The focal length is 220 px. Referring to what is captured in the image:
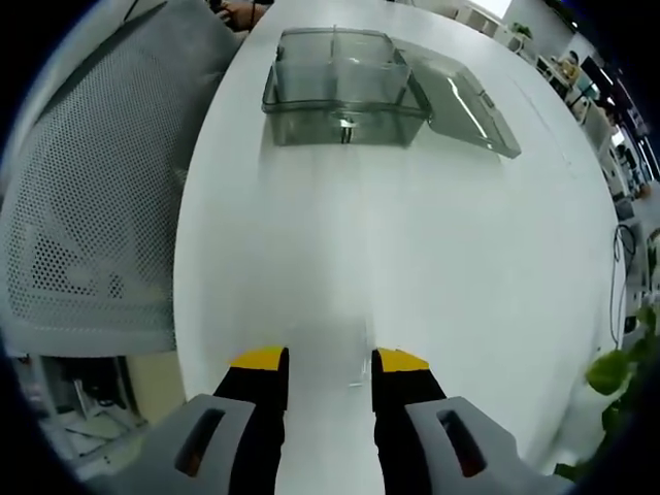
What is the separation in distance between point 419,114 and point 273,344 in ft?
0.59

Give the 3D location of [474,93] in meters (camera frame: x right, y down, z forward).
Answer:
(0.170, -0.188, 0.163)

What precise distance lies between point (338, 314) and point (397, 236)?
6.5 centimetres

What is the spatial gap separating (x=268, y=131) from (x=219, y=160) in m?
0.05

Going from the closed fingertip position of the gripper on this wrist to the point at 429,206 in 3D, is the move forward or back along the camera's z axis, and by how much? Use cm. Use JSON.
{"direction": "forward", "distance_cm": 2.6}

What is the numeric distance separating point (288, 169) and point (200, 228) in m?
0.08

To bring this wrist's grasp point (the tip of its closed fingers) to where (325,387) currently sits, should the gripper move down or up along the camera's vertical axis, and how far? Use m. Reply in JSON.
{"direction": "down", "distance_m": 0.026}

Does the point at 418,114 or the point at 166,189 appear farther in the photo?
the point at 166,189

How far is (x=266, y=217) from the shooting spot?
0.14 m

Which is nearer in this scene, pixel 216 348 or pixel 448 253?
pixel 216 348

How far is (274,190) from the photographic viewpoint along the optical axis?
0.490 ft

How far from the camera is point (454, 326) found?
133 millimetres

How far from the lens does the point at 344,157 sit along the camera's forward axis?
0.16 m

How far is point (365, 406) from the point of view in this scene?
0.392ft

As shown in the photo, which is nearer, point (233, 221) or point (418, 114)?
point (418, 114)

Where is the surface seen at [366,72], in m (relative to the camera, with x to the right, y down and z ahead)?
(0.029, -0.144, 0.130)

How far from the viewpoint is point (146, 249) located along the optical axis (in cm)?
12.5

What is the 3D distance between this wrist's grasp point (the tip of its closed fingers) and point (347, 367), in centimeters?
1.4

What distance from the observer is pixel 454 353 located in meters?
0.13

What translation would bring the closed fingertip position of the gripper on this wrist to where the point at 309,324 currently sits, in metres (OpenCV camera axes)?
(-0.017, -0.017, 0.006)

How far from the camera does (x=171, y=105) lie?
148 mm

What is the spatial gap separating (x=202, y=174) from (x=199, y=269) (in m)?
0.08

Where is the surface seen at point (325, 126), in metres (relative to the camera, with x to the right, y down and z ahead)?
(-0.004, -0.088, 0.135)

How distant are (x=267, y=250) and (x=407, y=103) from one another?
0.16 m

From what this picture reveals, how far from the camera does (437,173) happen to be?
0.521 ft
